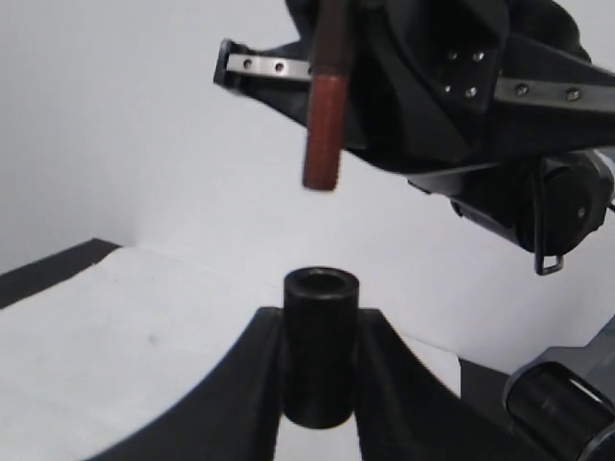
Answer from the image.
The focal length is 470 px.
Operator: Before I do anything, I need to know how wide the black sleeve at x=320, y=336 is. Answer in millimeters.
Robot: ~15 mm
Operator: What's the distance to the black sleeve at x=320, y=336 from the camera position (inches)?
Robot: ~3.9 in
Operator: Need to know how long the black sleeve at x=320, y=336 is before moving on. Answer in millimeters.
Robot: ~35 mm
